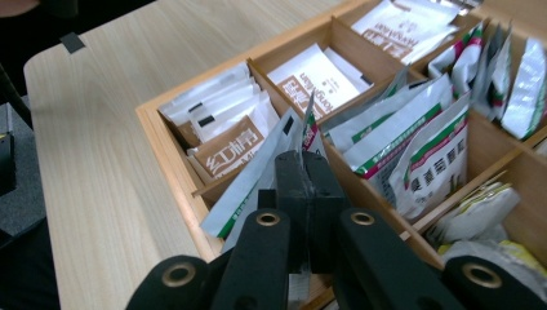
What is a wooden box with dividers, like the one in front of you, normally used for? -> It is normally used for keeping small items sorted into separate compartments.
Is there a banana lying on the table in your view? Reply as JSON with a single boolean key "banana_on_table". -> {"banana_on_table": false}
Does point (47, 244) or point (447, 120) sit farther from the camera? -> point (47, 244)
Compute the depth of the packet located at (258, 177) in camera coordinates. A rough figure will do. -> 116 mm
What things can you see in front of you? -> I can see a light wood-coloured table, a divided wooden box, many small packets and sachets, and my black gripper.
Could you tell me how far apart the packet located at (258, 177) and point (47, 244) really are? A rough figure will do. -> 295 mm
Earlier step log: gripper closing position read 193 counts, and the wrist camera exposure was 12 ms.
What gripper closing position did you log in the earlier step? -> The gripper closing position I logged was 193 counts.
